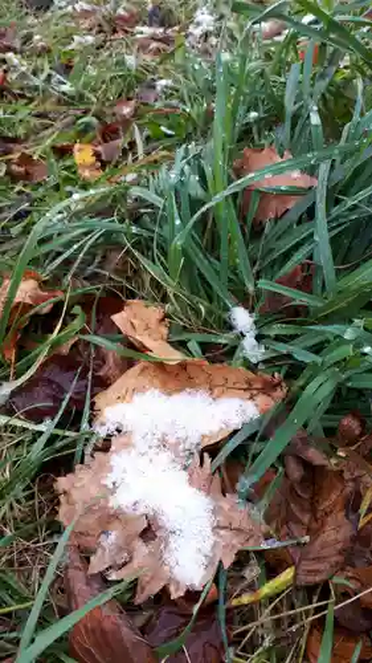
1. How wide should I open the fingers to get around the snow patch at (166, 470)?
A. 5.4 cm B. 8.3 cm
B
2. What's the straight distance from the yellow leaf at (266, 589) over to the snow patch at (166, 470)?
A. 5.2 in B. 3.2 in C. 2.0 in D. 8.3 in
B
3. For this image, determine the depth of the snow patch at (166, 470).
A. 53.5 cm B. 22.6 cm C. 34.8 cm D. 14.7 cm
A
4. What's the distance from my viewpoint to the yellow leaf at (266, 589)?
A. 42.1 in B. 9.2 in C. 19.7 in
C
